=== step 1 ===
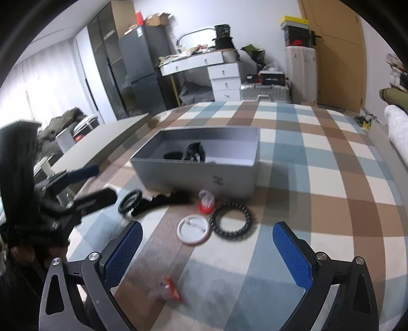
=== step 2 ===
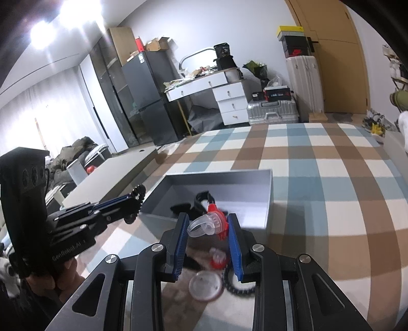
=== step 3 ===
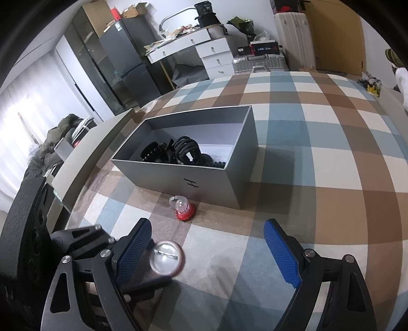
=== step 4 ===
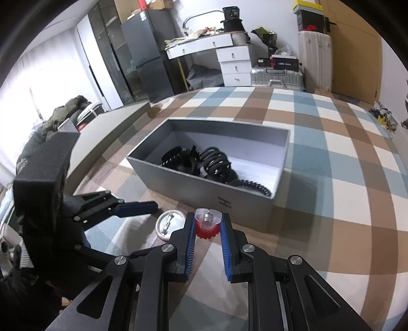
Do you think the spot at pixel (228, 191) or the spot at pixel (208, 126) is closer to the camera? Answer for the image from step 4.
The spot at pixel (228, 191)
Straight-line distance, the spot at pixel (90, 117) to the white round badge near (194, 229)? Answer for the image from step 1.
About 195.1 cm
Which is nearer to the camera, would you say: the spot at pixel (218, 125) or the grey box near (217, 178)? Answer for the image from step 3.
The grey box near (217, 178)
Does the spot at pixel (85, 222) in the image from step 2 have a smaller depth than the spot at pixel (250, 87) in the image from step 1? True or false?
True
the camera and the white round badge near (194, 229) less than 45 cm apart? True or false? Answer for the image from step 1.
True
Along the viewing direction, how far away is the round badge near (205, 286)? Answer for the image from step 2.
About 15.3 cm
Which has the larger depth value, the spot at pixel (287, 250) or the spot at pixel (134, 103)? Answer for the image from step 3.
The spot at pixel (134, 103)
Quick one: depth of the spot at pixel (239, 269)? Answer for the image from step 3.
About 12.2 cm
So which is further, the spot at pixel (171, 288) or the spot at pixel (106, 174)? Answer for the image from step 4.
The spot at pixel (106, 174)
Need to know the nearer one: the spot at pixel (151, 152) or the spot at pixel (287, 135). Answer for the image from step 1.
The spot at pixel (151, 152)
